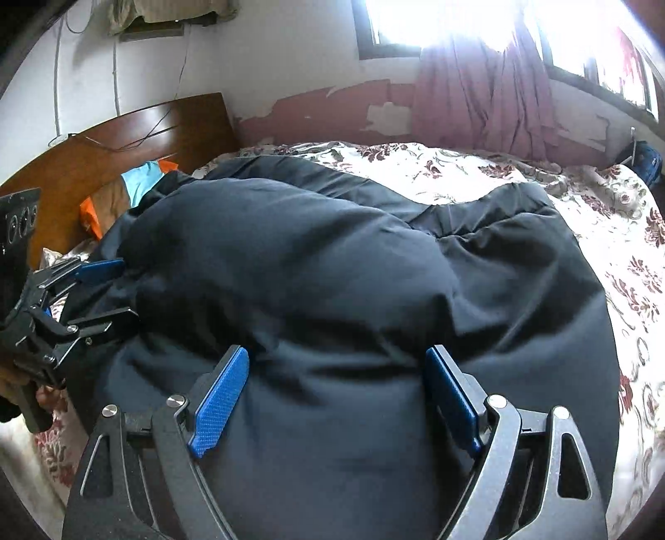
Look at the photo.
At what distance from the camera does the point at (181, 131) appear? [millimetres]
991
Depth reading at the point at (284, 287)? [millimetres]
124
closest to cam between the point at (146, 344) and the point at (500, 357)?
point at (500, 357)
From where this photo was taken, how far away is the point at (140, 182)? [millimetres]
760
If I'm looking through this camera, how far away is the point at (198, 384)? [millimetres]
78
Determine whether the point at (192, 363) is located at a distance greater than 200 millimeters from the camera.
No.
